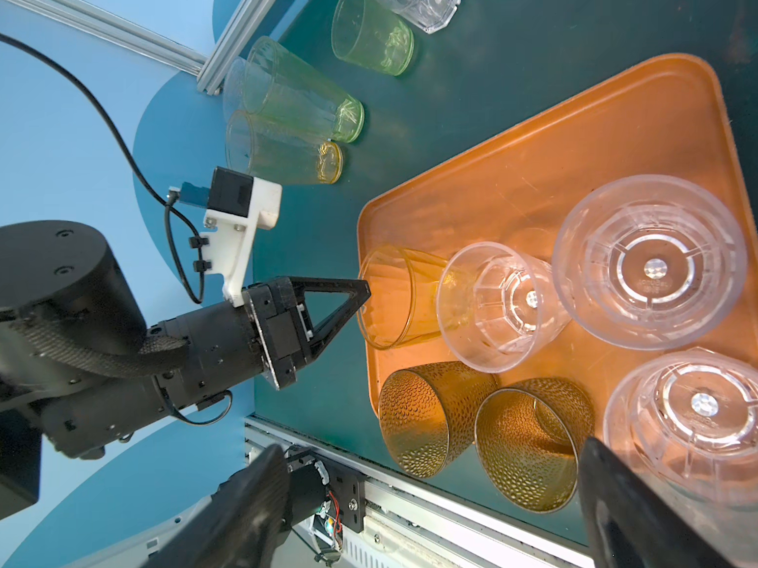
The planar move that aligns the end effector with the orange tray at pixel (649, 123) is 7 inches right and 3 inches up.
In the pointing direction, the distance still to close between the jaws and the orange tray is 8 inches.
